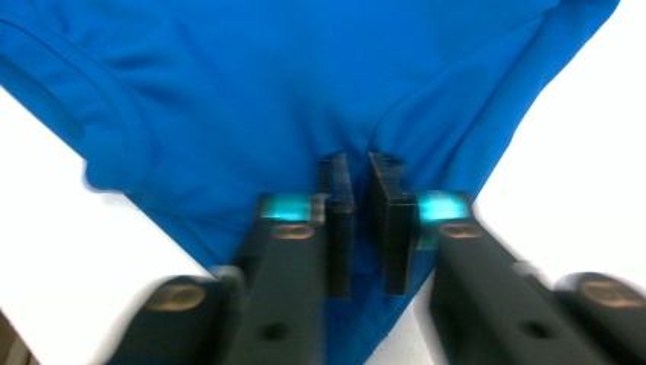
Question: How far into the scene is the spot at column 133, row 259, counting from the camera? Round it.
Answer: About 13 cm.

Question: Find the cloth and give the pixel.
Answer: column 267, row 78

